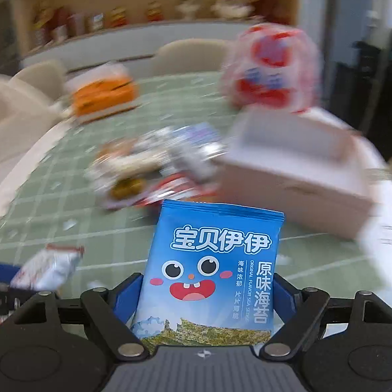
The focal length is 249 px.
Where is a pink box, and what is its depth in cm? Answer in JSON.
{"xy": [294, 166], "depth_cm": 38.7}
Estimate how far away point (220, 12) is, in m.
1.12
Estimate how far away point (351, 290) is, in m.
0.23
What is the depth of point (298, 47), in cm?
39.4
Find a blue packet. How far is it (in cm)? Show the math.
Location: (215, 269)
Endpoints: (145, 272), (272, 285)
Apparent size = √((272 − 145)² + (285 − 272)²) = 128 px
Actual size ≈ 6.3 cm
Distance = focal length × actual size ÷ apparent size = 249 × 6.3 ÷ 128 = 12.3 cm
